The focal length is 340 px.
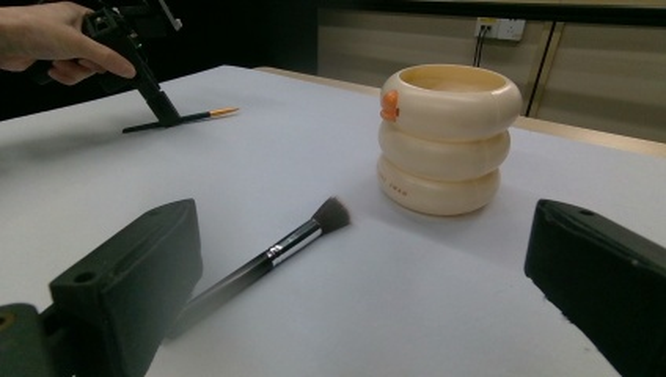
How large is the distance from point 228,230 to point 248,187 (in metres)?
0.060

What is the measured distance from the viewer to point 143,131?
43.2cm

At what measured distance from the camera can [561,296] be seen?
81 mm

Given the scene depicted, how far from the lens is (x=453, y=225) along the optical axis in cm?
26.4

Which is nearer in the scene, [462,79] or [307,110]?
[462,79]

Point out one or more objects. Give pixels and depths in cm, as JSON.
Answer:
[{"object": "stick", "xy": [192, 118], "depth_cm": 45.3}, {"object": "brush", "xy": [267, 255], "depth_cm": 22.7}]

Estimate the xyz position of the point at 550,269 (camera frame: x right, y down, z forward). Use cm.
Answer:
(5.4, 2.0, 8.4)

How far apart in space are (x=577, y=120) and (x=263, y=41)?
4.092 feet

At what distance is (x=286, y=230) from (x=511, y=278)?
0.159 meters

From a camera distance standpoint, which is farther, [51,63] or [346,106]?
[346,106]

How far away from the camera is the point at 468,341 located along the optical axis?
18.2 cm

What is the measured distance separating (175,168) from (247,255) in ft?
0.527

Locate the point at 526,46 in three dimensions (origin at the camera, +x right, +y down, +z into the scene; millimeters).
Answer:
(740, -538, 1290)

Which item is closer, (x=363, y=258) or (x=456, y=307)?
(x=456, y=307)

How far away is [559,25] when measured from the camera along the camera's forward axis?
47.70 inches

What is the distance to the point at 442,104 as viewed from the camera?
225mm

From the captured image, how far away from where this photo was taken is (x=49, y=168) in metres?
0.353

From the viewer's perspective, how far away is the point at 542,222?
0.084 meters
